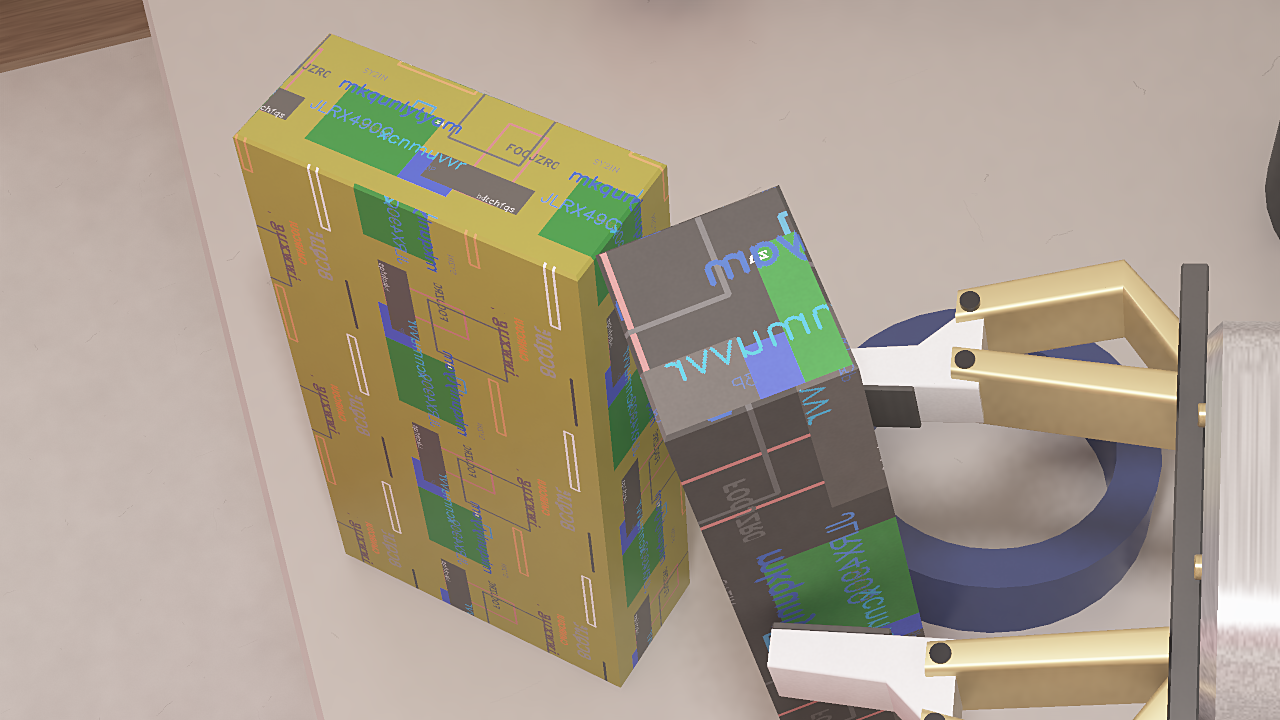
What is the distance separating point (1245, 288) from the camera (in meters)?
0.72

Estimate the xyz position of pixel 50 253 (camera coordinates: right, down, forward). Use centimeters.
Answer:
(-49.9, -9.0, 189.3)

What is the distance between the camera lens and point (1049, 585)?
628 millimetres

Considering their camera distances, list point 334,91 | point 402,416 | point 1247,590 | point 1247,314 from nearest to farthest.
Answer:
point 1247,590
point 334,91
point 402,416
point 1247,314

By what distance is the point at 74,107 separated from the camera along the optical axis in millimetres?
2001

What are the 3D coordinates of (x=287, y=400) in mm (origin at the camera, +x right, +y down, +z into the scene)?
(-112, 13, 709)

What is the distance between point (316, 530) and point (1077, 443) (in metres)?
0.23

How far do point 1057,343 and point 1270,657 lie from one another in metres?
0.10

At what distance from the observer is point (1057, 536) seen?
2.084ft

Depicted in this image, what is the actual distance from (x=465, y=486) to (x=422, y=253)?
0.311 feet

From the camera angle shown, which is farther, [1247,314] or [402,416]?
[1247,314]

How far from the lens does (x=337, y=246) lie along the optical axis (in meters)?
0.54

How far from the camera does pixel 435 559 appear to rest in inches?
25.24

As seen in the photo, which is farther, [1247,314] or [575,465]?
[1247,314]

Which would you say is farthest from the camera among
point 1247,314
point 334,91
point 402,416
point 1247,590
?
point 1247,314

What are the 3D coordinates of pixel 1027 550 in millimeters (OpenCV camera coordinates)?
(110, 54, 633)

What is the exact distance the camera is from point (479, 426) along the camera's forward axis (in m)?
0.57

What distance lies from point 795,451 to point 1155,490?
256 mm

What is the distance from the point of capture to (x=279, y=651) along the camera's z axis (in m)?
1.64

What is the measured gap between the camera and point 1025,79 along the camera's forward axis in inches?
30.80

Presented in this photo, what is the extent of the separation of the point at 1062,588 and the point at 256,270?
0.942ft

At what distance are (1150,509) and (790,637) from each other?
0.710 feet

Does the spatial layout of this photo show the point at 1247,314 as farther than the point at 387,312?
Yes
